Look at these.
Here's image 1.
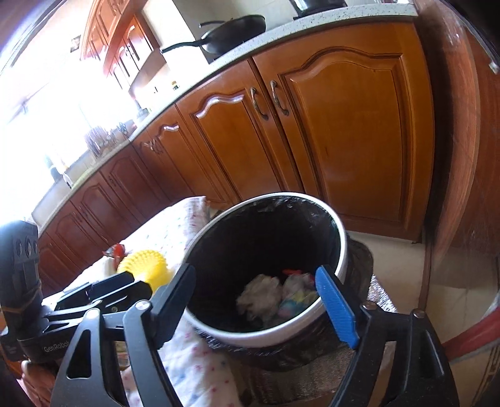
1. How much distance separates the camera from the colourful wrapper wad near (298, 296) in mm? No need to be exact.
About 232 mm.
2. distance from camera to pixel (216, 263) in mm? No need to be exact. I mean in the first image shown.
Roughly 280 mm from the viewpoint.
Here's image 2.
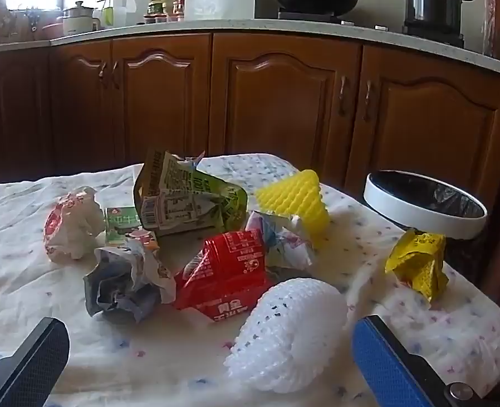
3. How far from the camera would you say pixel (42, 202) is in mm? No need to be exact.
443 mm from the camera.
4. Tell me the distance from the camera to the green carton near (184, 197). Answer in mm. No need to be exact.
Depth: 368 mm.
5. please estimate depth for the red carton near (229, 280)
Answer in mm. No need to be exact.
Estimated at 289 mm.
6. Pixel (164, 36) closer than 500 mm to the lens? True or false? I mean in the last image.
false
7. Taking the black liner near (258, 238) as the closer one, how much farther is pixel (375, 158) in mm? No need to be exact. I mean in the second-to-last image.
142 mm behind.
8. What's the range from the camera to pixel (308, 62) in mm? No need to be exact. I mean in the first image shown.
Pixel (308, 62) sits about 359 mm away.
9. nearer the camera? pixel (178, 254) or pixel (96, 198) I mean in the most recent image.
Pixel (178, 254) is closest.
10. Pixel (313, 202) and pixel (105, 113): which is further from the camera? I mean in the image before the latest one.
Pixel (105, 113) is further.
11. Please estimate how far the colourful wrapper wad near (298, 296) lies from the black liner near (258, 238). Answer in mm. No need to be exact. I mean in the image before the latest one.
118 mm
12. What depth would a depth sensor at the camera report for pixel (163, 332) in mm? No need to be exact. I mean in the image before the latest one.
It's roughly 68 mm from the lens.
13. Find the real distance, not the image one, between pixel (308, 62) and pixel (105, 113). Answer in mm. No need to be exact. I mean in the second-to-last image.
~2168 mm
